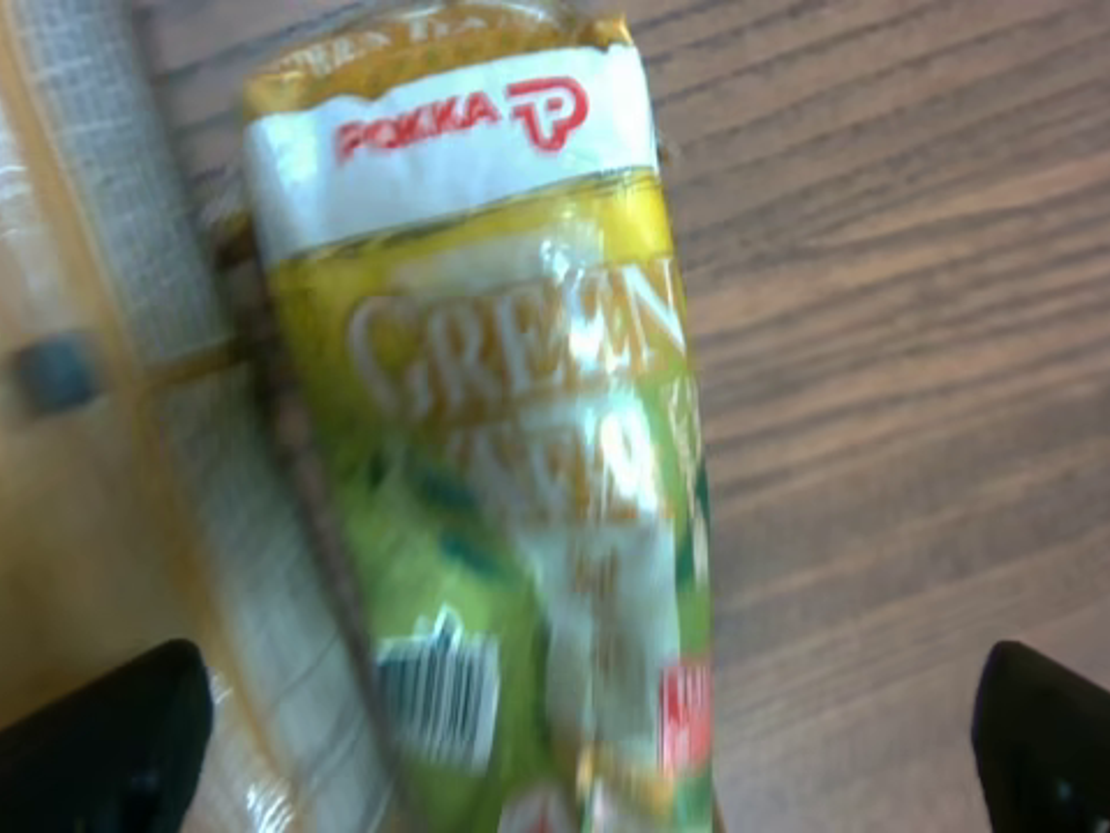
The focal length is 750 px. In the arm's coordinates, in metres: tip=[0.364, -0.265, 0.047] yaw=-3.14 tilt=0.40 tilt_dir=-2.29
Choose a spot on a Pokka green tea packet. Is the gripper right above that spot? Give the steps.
Pokka green tea packet: pixel (507, 417)
Going straight down, the gripper lands at: (563, 669)
Error right in the picture ≈ -0.007 m
Error up in the picture ≈ 0.034 m
Picture right, in the arm's axes = (cos(yaw), sin(yaw)) = (cos(-3.14), sin(-3.14)) = (-1.000, -0.002)
Picture up, in the arm's axes = (-sin(yaw), cos(yaw)) = (0.002, -1.000)
Move = error right × picture right + error up × picture up = -0.007 × (-1.000, -0.002) + 0.034 × (0.002, -1.000) = (0.007, -0.034) m
Goal = tip + move = (0.364, -0.265) + (0.007, -0.034) = (0.371, -0.299) m
Distance to move = √(0.007² + (-0.034)²) = 0.035 m
Lined up (within 0.02 m)? 0.035 ≥ 0.02, so no
